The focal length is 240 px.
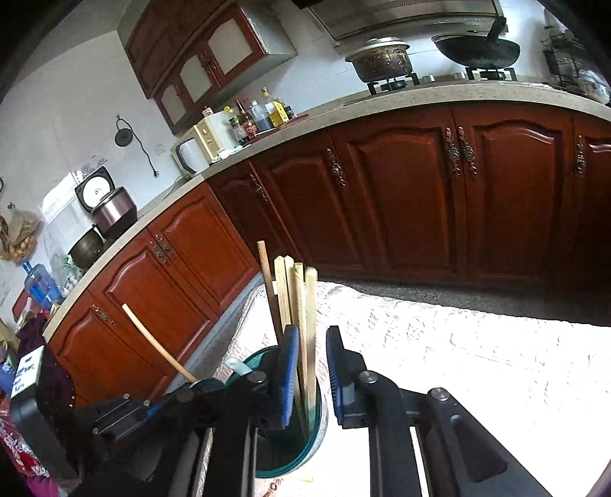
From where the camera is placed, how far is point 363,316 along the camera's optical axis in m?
0.296

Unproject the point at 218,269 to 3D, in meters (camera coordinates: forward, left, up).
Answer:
(1.300, 0.507, -0.116)

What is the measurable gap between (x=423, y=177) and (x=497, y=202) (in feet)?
0.851

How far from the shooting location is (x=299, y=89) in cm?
116.8

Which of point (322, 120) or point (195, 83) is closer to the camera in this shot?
point (322, 120)

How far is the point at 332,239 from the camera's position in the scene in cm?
104.9

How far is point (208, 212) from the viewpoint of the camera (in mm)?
1239

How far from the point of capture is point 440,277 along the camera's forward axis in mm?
858

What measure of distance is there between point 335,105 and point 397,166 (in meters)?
0.621

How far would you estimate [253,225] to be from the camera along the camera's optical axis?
126.5cm

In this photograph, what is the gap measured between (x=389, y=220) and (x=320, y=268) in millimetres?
506

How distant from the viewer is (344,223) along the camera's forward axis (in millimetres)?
950

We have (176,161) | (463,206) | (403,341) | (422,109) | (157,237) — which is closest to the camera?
(403,341)

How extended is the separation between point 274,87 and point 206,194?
2.627ft

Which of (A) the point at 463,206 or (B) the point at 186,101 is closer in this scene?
(A) the point at 463,206

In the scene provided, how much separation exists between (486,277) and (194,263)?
4.558 ft

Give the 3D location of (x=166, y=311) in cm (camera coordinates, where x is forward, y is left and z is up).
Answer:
(103.6, 72.6, -31.0)

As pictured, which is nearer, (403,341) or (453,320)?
(453,320)

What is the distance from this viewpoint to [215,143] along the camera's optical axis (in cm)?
125.9

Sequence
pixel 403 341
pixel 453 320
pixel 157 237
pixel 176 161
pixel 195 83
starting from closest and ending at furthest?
pixel 453 320, pixel 403 341, pixel 157 237, pixel 195 83, pixel 176 161

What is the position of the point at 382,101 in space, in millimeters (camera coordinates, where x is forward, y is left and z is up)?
(544, -213, 422)

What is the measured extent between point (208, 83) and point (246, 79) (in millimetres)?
234

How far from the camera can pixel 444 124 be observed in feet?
1.662
